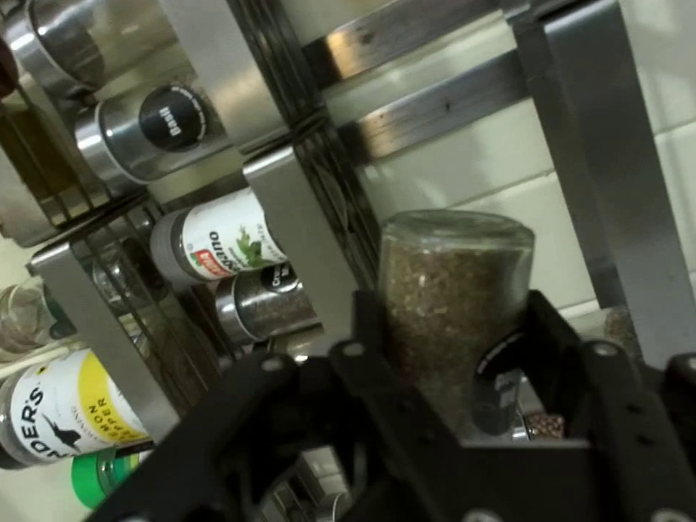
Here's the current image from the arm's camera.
How much distance separates the camera from point (x=34, y=101)? I need it in inches.
=> 10.8
Which is further into the scene, the jar at (x=450, y=290) or point (x=478, y=201)?
=> point (x=478, y=201)
depth of point (x=11, y=322)
I need it in inches.
=> 13.0
Does the camera see point (x=159, y=348) from a shorter distance than point (x=61, y=478)?
=> yes
Need depth of point (x=652, y=244) from the camera. I need it in inches.
=> 8.3
Looking at this photo, what's the depth of point (x=175, y=367)? I need it in inches.
=> 11.4
